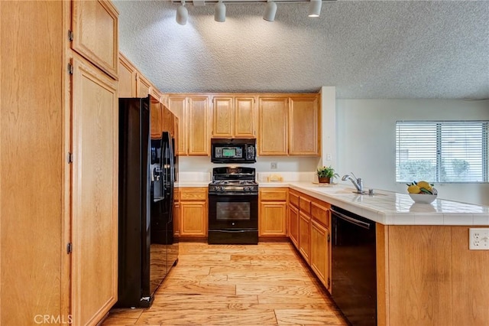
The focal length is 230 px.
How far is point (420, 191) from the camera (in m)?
1.506
